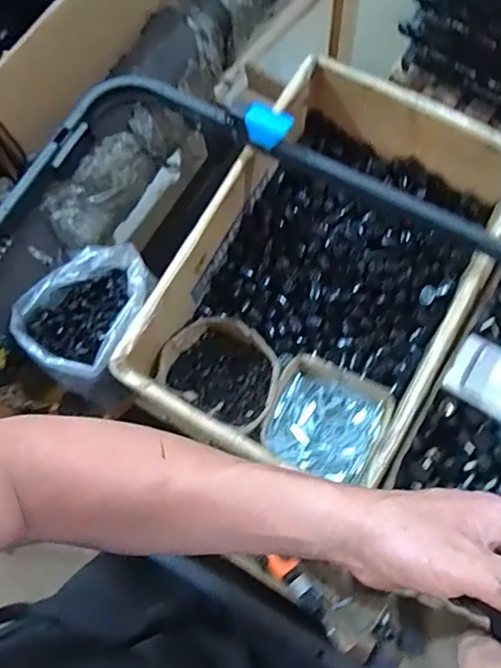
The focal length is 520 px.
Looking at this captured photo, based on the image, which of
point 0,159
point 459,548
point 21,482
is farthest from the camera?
point 0,159

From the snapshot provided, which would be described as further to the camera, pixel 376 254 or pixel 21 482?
pixel 376 254

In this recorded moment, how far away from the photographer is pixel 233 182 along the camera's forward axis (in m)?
0.695

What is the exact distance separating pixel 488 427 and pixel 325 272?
31.5cm

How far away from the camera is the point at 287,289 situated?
0.790 metres

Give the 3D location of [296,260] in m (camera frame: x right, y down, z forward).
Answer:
(0.072, -0.108, 0.787)

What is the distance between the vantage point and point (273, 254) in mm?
797

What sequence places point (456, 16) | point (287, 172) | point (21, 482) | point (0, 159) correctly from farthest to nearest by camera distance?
1. point (456, 16)
2. point (287, 172)
3. point (0, 159)
4. point (21, 482)

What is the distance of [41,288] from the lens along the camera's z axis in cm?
68.8

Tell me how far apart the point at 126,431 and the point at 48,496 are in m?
0.065

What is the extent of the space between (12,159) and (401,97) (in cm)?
53.7

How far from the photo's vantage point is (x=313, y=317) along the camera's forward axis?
2.501ft

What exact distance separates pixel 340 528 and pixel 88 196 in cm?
56.6

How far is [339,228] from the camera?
786 millimetres

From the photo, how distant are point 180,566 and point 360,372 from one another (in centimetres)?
35.2

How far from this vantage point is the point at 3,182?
69.5 centimetres

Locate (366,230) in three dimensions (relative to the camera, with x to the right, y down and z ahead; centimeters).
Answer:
(17.9, -15.7, 79.7)

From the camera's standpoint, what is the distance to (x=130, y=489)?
346 millimetres

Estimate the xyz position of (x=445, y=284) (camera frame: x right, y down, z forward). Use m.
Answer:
(0.283, -0.070, 0.741)

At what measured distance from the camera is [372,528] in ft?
1.009

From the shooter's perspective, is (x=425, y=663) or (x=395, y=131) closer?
(x=425, y=663)

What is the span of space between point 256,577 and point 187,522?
1.397 feet

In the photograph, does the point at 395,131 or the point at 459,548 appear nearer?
the point at 459,548
